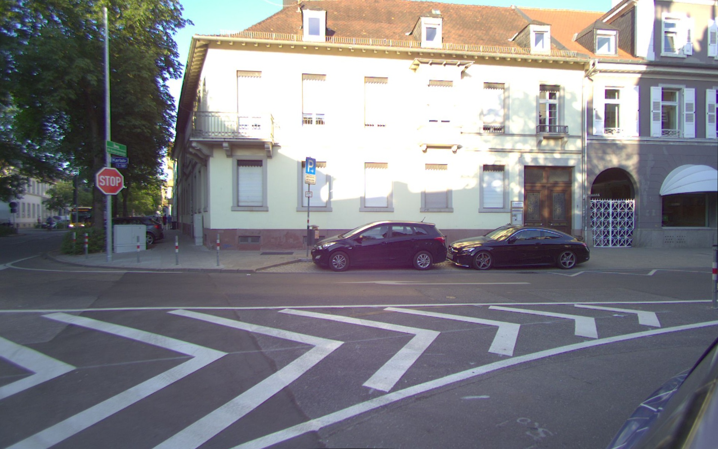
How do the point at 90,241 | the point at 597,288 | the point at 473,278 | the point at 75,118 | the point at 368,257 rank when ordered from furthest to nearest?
the point at 75,118
the point at 90,241
the point at 368,257
the point at 473,278
the point at 597,288

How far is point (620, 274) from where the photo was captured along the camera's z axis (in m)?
10.7

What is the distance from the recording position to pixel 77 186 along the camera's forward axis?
662 inches

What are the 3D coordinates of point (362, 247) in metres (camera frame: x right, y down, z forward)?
(0.24, 0.79, 11.41)

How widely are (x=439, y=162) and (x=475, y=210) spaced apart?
104 inches

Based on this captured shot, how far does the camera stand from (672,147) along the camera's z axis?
57.4 ft

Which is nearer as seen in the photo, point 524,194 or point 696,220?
point 524,194

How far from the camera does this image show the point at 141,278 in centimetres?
931

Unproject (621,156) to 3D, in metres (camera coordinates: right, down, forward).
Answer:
(12.42, -2.86, 17.24)

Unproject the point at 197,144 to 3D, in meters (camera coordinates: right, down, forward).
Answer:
(-6.20, -2.89, 14.70)

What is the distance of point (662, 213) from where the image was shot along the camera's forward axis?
17.4 metres

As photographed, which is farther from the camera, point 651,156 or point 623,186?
point 623,186

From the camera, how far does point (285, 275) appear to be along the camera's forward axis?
10.1 m

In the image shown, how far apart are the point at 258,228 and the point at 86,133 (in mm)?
8722

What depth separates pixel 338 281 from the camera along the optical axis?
9.13 meters

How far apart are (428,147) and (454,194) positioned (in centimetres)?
231

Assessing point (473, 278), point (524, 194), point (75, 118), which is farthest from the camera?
point (75, 118)

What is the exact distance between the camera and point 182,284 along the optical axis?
27.8 feet

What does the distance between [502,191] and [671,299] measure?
10.2 meters

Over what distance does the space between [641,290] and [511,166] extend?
946 cm

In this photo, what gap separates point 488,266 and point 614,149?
1052 cm

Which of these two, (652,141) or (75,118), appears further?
(75,118)

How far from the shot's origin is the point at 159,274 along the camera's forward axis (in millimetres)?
10114
